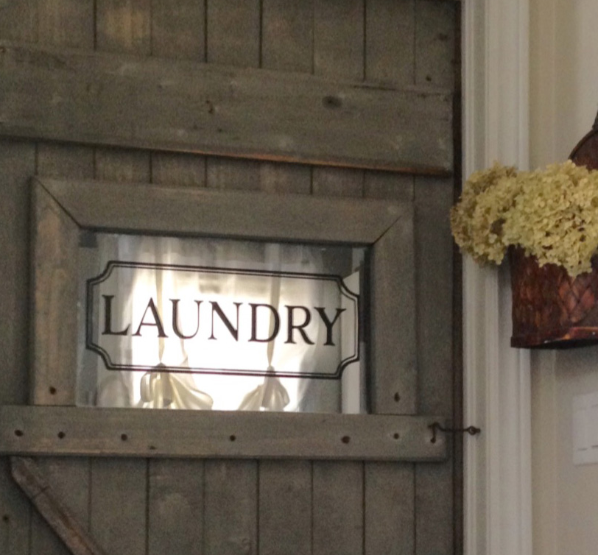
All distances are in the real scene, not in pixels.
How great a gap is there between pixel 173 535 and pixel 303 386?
13.3 inches

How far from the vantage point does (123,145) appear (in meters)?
2.16

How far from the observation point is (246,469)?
7.11ft

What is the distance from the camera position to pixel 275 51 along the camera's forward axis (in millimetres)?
2284

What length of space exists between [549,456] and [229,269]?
0.65 metres

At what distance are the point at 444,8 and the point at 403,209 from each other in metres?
0.40

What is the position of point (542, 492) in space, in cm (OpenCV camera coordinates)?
(42, 37, 222)

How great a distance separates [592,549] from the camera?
207 centimetres

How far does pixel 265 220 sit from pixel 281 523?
521 millimetres

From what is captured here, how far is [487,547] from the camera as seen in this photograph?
86.3 inches

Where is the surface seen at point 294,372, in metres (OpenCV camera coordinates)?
(-0.01, 0.16, 2.22)

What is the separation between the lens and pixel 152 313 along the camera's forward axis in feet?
7.07

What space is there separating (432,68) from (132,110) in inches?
22.5

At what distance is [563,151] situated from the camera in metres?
2.24

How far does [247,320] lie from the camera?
220 centimetres

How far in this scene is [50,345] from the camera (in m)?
2.07

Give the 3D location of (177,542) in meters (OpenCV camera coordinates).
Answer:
(-0.20, 0.44, 2.12)

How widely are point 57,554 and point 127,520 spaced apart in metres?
0.13
